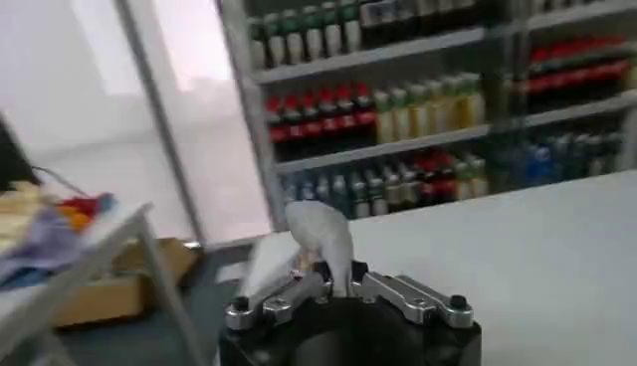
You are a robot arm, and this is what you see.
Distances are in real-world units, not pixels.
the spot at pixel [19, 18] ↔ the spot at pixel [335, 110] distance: 1.79m.
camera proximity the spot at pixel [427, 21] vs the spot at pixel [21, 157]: The spot at pixel [21, 157].
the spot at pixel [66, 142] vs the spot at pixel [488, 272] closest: The spot at pixel [488, 272].
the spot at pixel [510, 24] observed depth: 1.08m.
